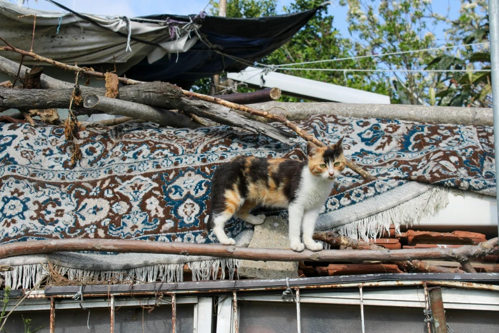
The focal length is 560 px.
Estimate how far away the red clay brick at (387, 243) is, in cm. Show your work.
Endpoints: (369, 242), (400, 242)
True size ~ 23.8 cm
Apparent size = 400 - 369 = 31 px
Depth = focal length * true size / apparent size = 560 * 23.8 / 31 = 429.9 cm
